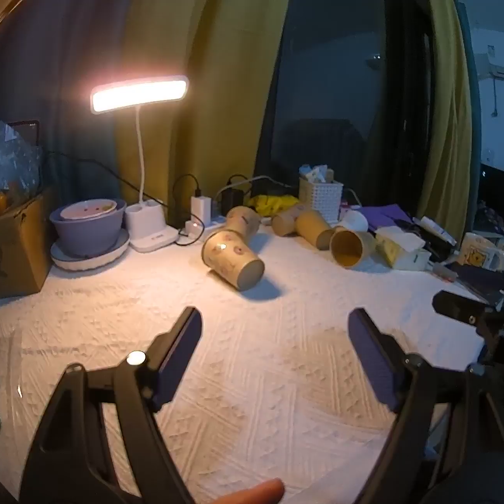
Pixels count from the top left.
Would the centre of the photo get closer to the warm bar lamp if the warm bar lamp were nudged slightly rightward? yes
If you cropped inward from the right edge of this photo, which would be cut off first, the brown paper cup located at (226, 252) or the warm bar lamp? the brown paper cup
